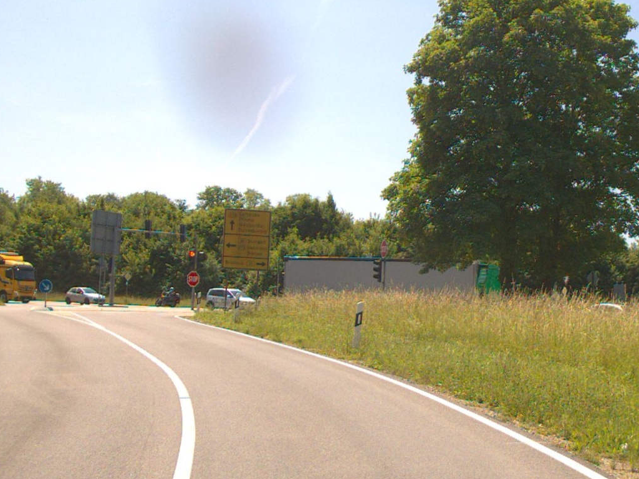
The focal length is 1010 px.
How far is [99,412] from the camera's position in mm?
11383

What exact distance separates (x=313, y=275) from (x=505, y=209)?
3538cm

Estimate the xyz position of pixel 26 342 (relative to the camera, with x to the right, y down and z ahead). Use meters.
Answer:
(-6.25, 2.13, 22.21)

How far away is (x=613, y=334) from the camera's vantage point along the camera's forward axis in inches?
670

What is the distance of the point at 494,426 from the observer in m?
10.1

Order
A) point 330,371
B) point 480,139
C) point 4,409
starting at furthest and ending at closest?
point 480,139, point 330,371, point 4,409

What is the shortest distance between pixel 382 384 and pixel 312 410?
2.91 m

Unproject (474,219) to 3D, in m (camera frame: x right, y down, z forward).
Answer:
(5.68, -0.71, 36.69)

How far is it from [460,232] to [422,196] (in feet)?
8.40

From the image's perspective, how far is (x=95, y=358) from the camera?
1832 centimetres

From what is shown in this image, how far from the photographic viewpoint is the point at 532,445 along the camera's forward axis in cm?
886

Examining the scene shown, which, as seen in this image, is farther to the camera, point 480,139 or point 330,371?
point 480,139

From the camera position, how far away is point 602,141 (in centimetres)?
3843

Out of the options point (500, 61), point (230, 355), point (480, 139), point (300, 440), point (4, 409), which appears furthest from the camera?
point (480, 139)

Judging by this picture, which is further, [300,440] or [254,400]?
[254,400]

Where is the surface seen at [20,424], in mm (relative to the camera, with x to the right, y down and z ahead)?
(-3050, 1816, 10624)

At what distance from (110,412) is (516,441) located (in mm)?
4748

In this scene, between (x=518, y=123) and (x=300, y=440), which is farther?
(x=518, y=123)

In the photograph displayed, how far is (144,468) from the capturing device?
326 inches

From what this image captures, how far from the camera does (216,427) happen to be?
402 inches

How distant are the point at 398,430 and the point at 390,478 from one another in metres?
2.22

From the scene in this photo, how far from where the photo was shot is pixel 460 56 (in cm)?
3930

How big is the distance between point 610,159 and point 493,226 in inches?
212
